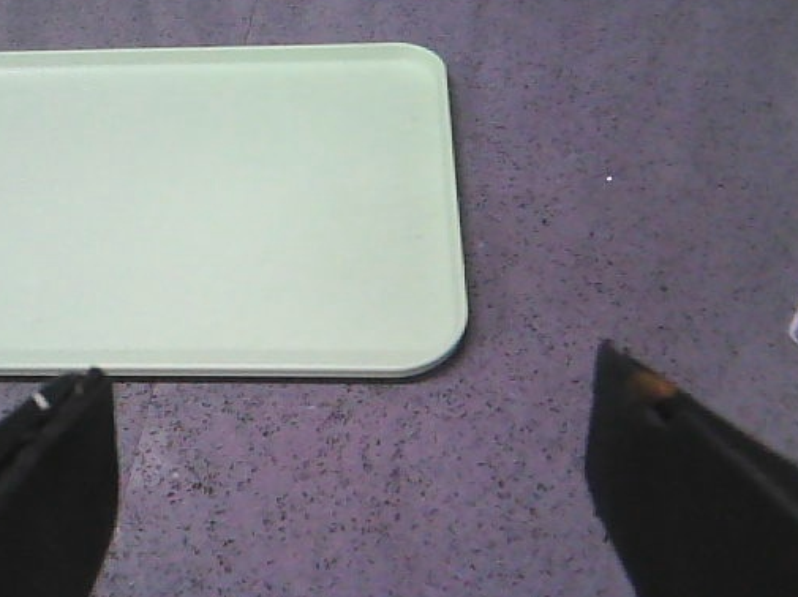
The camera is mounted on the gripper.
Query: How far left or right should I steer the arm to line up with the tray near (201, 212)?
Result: 7.7cm left
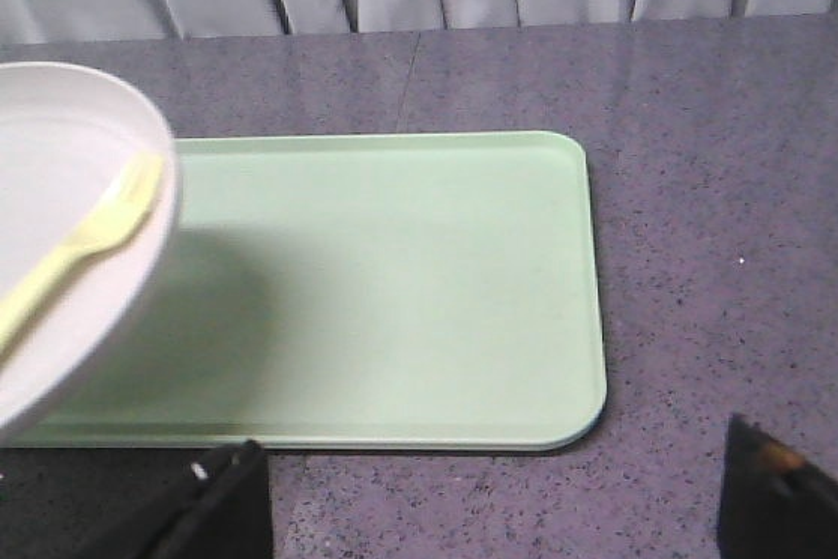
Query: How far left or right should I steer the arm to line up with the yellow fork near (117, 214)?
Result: 16.2cm left
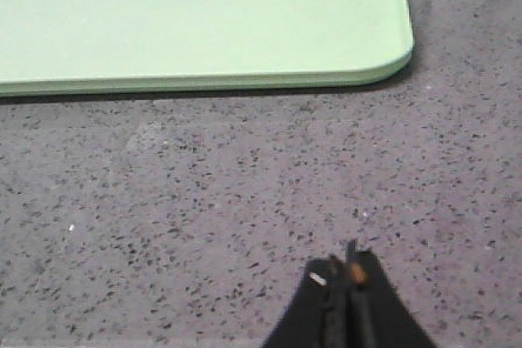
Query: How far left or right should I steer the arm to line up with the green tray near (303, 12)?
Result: 2.5cm left
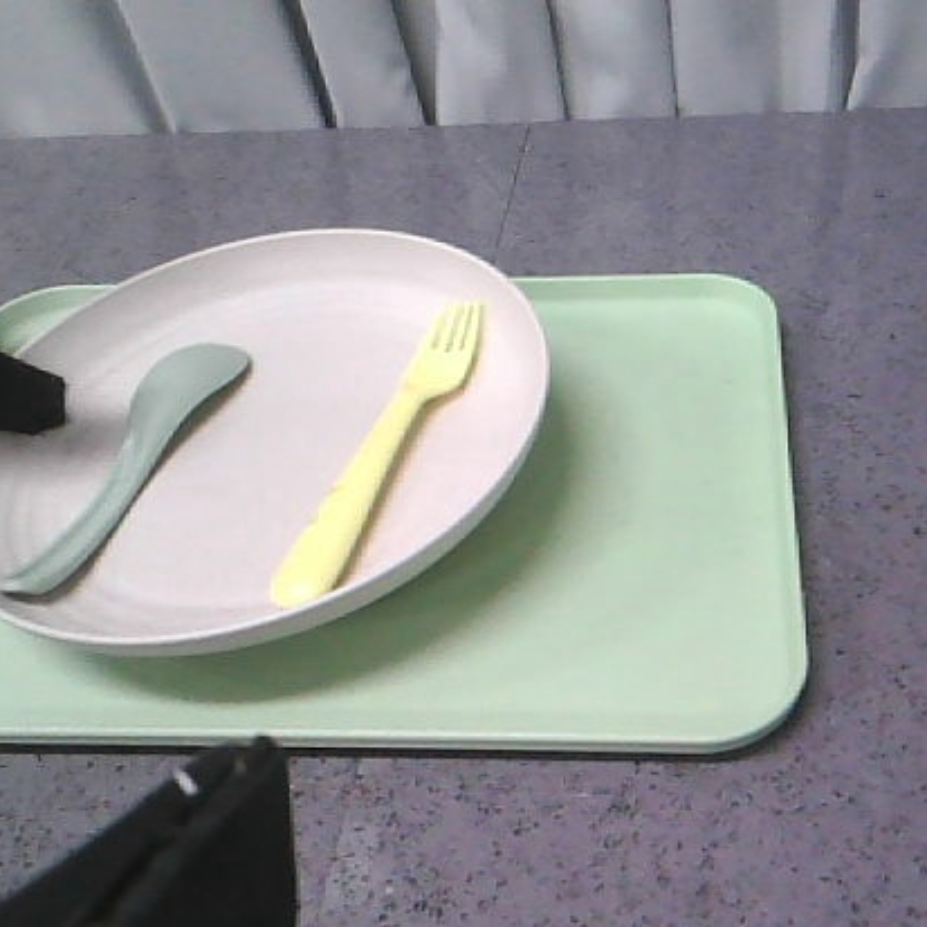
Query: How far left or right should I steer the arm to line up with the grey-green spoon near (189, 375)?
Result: 18.4cm left
